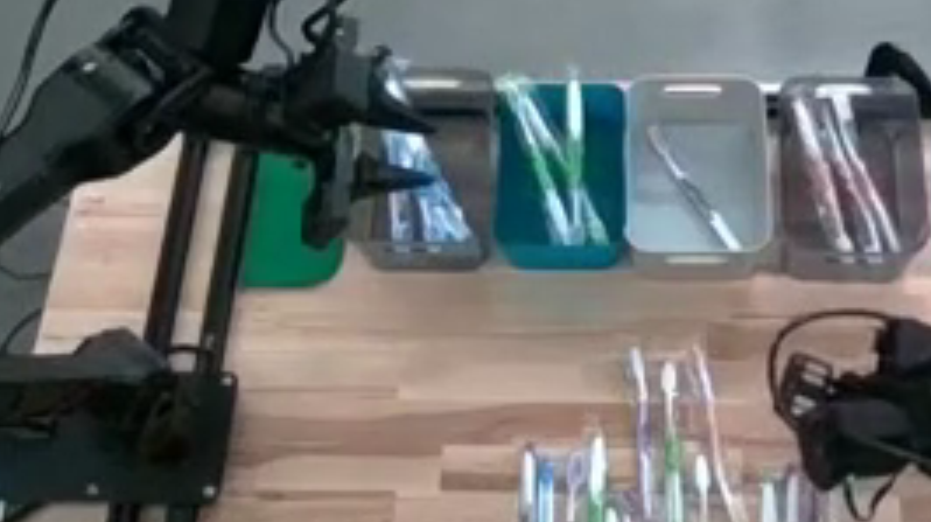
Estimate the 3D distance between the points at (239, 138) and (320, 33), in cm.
9.7
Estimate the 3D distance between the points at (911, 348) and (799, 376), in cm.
9.5
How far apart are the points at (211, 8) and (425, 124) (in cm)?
19.8
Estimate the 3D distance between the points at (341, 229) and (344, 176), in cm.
3.9
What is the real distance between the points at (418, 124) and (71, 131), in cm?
26.8
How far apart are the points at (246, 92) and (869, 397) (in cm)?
53.9
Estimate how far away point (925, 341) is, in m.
0.923
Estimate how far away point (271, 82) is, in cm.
81.2
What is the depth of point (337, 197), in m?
0.806
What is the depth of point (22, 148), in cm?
70.2
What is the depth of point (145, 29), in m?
0.757
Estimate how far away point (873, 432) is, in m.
0.796
